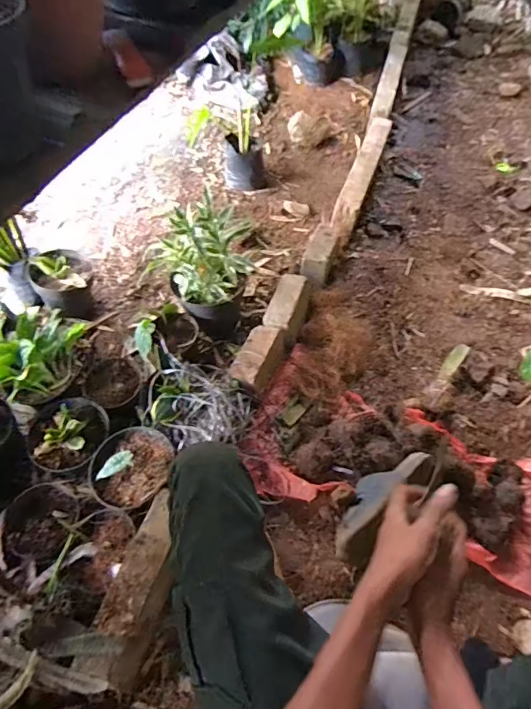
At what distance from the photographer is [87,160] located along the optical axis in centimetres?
186.5

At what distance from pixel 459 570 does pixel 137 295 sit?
3.983 ft

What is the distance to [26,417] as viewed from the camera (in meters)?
1.188

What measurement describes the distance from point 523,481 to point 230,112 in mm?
1900

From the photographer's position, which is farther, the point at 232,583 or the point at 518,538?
the point at 518,538

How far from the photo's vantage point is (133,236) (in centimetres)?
161.7

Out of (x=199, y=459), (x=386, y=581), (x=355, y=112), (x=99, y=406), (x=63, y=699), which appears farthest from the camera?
(x=355, y=112)

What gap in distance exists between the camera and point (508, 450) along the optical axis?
3.647 feet

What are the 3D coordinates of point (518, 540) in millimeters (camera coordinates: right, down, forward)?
(570, 419, 988)

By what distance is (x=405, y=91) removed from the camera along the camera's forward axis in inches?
85.12

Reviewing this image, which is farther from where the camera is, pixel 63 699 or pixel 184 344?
pixel 184 344

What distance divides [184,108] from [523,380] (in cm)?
185.6

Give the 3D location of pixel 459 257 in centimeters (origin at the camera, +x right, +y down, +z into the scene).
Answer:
(67.4, -33.6, 152.3)

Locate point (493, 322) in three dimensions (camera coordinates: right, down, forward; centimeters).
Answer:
(70.2, -9.8, 134.4)

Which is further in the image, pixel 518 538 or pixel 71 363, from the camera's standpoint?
pixel 71 363

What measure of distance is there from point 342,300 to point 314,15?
1.514 m

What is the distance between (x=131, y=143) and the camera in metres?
1.929

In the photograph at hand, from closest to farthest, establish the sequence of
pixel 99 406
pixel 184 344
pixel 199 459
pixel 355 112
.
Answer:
pixel 199 459 → pixel 99 406 → pixel 184 344 → pixel 355 112

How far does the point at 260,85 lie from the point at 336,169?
720 mm

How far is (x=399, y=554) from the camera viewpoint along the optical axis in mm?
453

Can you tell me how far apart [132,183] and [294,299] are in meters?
0.996

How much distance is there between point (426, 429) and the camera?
1.107 metres

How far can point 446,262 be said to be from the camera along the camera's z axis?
1.511 meters
